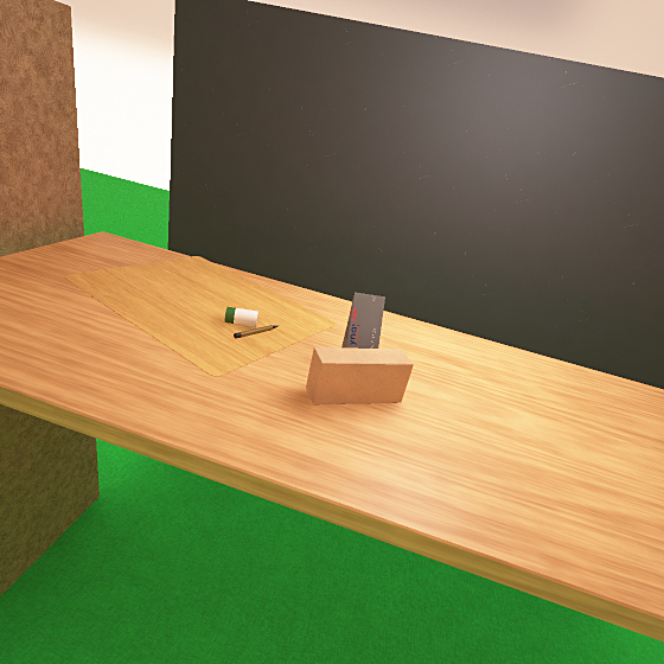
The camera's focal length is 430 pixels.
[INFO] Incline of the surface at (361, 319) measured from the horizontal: 64 deg
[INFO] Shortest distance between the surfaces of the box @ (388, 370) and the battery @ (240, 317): 0.166m
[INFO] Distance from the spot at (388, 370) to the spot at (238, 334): 0.241m
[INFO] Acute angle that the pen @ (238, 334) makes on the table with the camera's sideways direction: 45 deg
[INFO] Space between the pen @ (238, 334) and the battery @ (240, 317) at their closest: 0.008m
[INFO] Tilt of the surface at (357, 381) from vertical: 0 deg
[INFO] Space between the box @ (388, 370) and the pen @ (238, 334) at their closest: 0.148m
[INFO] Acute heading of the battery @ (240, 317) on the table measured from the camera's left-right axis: 3 deg
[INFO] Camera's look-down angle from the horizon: 26 deg
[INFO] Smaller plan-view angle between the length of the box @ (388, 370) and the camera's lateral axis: 17 deg
